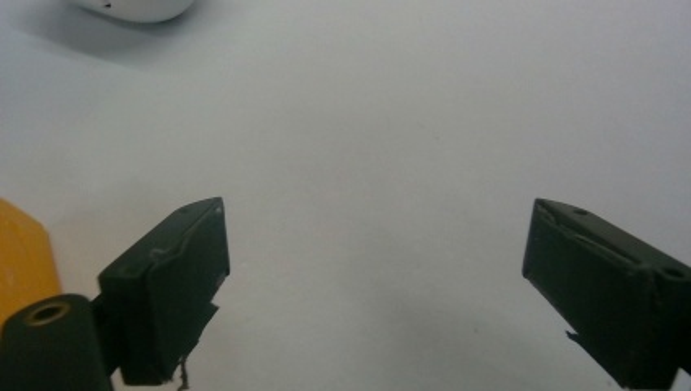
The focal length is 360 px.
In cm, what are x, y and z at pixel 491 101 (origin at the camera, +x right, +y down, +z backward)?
(8.3, -5.3, -20.0)

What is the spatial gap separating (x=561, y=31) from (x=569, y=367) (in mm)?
209

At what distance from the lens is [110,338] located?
62 millimetres

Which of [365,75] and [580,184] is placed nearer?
[580,184]

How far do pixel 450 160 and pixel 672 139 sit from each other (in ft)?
0.390

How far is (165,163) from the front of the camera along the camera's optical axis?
18.3 centimetres

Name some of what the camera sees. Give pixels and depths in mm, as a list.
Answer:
- block (23, 263): 132 mm

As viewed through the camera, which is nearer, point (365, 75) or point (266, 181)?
point (266, 181)

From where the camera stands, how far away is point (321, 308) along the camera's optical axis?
0.144 metres

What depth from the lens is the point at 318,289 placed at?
5.83 inches

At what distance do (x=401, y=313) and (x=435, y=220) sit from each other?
45mm

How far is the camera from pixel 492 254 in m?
0.154

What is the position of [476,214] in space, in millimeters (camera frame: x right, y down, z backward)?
(61, 9, -164)

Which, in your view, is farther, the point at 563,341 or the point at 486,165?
the point at 486,165

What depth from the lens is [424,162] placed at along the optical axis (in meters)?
0.180

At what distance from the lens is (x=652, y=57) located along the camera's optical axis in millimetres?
219

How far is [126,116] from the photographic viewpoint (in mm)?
201

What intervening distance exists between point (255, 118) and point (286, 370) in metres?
0.130
